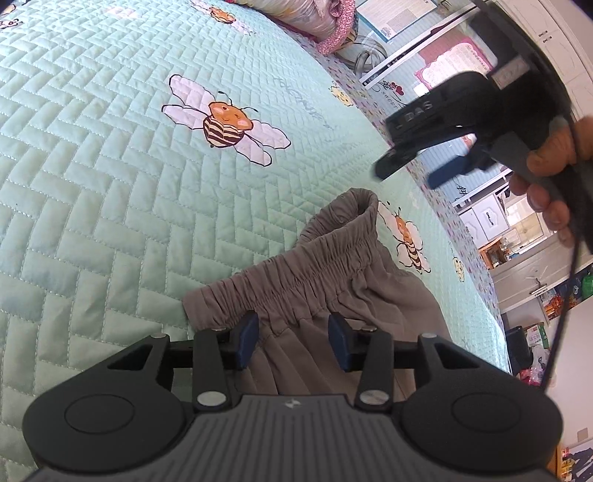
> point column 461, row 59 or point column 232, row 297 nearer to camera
point column 232, row 297
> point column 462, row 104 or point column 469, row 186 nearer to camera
point column 462, row 104
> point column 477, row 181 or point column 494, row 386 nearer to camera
point column 494, row 386
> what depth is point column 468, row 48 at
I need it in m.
1.41 m
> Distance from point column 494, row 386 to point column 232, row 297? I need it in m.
0.13 m
